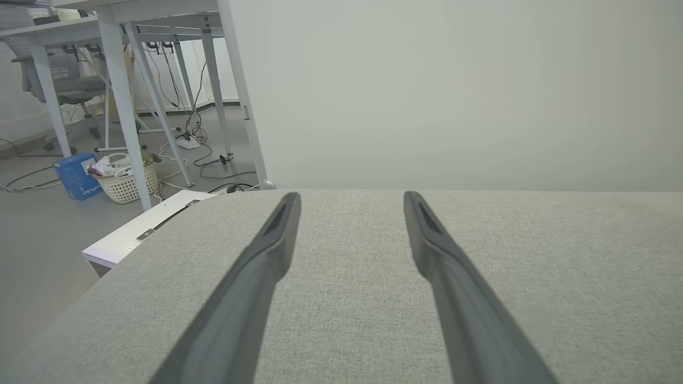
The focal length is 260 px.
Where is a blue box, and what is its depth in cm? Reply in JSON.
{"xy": [78, 176], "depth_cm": 127.5}
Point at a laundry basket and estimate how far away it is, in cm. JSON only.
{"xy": [126, 179], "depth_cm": 119.1}
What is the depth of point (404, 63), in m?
0.535
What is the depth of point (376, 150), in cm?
64.4
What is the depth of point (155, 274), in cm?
30.5
